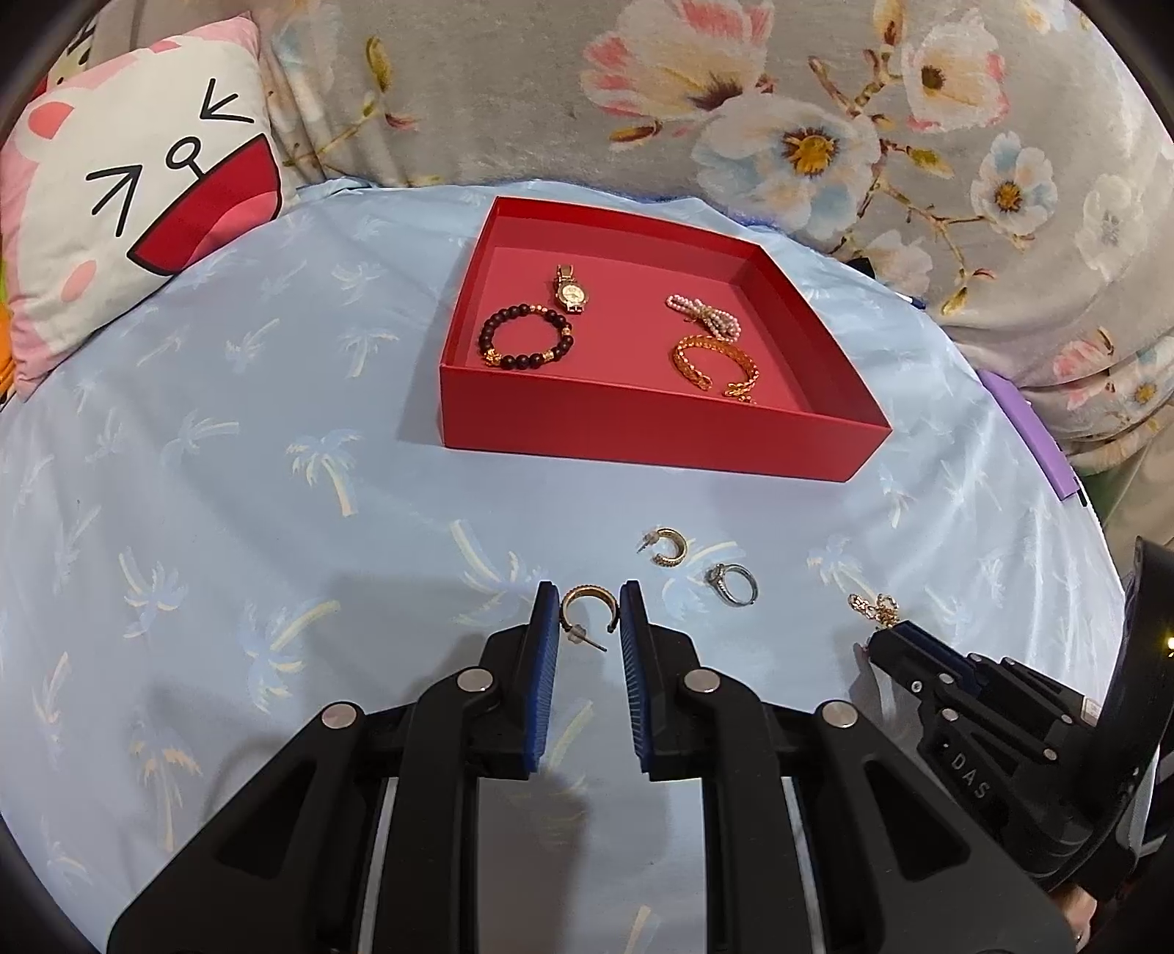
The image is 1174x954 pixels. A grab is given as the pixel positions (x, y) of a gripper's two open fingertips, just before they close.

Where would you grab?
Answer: [[662, 342], [766, 393]]

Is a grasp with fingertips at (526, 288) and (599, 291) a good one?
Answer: Yes

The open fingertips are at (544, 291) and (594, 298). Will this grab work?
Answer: Yes

